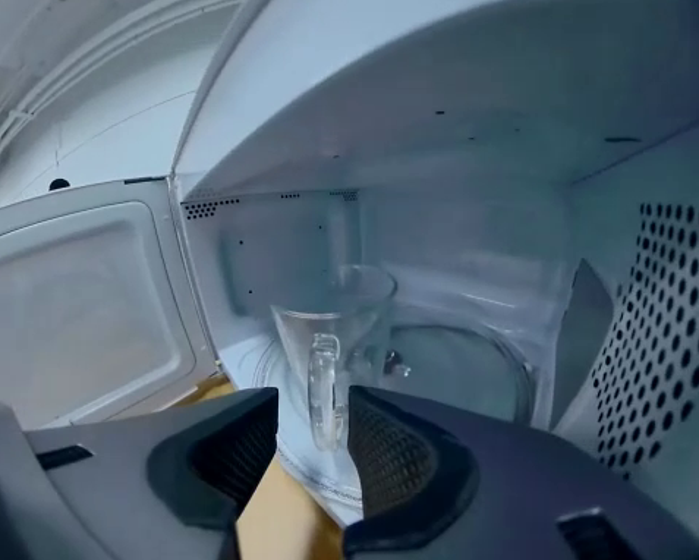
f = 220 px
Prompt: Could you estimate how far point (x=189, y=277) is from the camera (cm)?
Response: 19.7 centimetres

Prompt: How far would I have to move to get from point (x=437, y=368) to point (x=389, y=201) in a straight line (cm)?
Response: 23.2 centimetres

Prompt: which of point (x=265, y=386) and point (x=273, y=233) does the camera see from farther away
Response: point (x=273, y=233)

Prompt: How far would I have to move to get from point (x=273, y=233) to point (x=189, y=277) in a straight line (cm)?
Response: 11.6 centimetres

